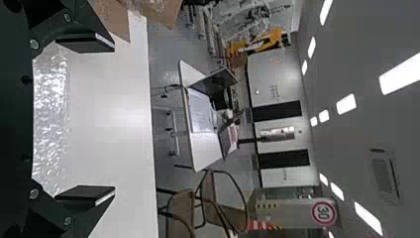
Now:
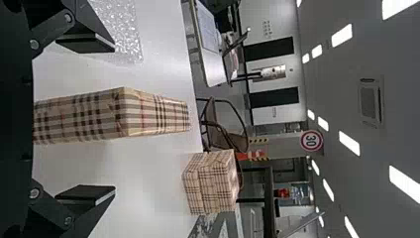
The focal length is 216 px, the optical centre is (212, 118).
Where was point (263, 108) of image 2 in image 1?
[273, 169]
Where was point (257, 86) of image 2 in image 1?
[265, 147]
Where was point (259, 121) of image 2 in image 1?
[268, 183]
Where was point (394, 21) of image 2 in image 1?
[394, 96]
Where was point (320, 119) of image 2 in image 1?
[334, 186]
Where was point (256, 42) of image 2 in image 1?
[264, 103]
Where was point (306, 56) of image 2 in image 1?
[314, 119]
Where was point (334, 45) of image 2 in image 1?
[340, 112]
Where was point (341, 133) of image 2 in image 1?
[357, 205]
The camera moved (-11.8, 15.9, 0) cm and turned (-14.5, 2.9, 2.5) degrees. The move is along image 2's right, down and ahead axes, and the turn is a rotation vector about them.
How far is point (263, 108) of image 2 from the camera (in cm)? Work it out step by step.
Match in image 1: (273, 169)
Lens distortion: small
Corrected for the turn = (273, 169) rotated by (14.5, -2.9, -2.5) degrees = (261, 111)
Shift in y = 111 − 108 = 3 px, too small to triangulate
Depth by eye ≈ 844.3 cm
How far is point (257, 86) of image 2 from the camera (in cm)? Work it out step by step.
Match in image 1: (265, 147)
Lens distortion: small
Corrected for the turn = (265, 147) rotated by (14.5, -2.9, -2.5) degrees = (253, 90)
Shift in x = 253 − 257 = -4 px, too small to triangulate
Depth by eye ≈ 829.5 cm
